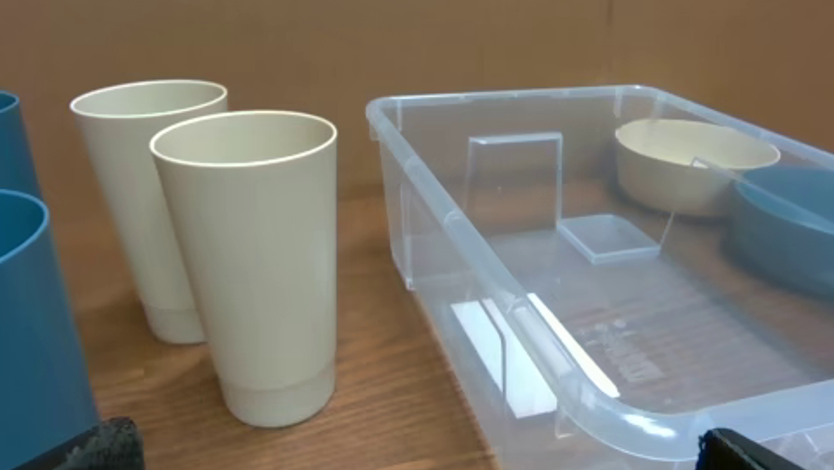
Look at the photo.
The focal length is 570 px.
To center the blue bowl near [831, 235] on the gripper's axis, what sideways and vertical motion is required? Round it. right 27 cm, down 8 cm
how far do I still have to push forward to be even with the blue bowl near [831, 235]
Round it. 26 cm
